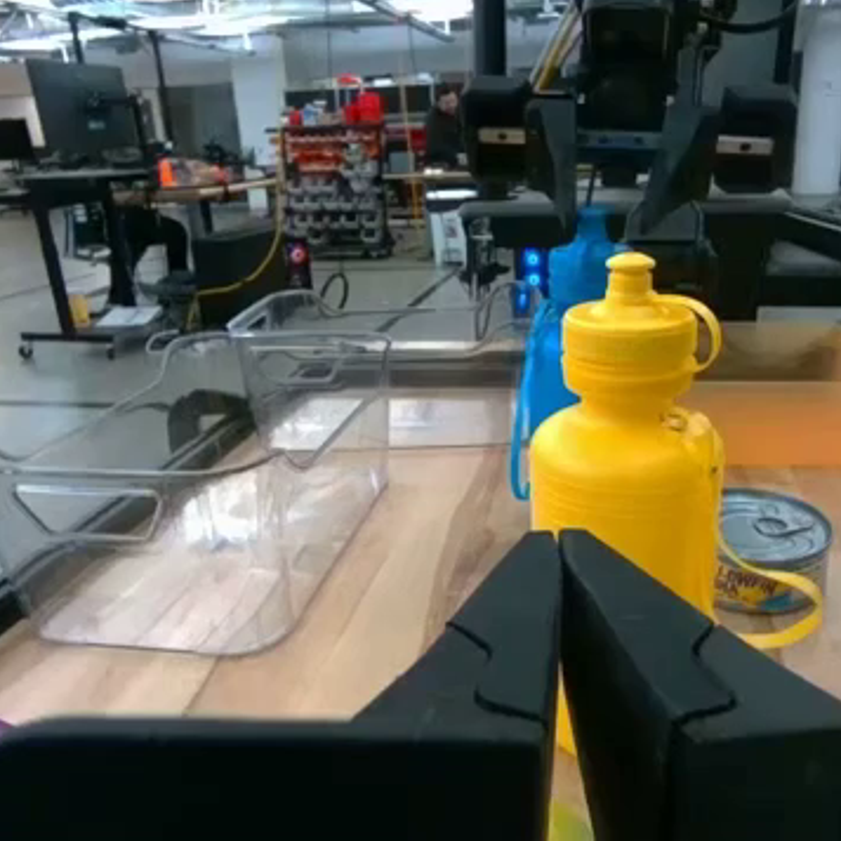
range to the yellow bottle at (627, 451) from gripper tips (inches) = 6.1
